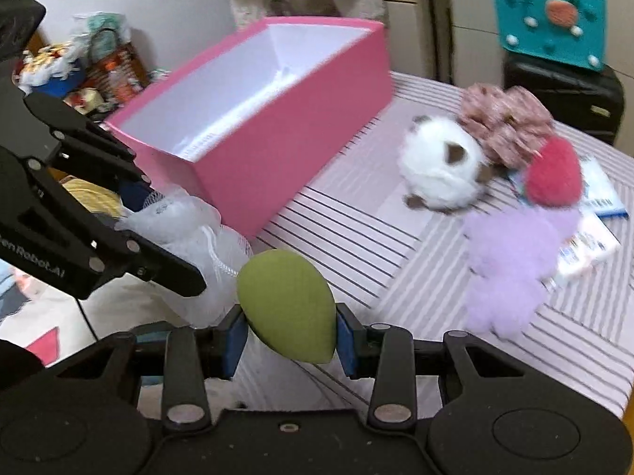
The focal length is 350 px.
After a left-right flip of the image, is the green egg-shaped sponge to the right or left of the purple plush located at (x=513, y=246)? right
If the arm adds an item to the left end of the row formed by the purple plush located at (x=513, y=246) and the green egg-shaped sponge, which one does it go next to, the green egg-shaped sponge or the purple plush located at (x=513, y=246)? the green egg-shaped sponge
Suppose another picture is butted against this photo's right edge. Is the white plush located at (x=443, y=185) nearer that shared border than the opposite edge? yes
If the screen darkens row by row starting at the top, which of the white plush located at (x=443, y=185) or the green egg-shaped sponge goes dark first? the white plush
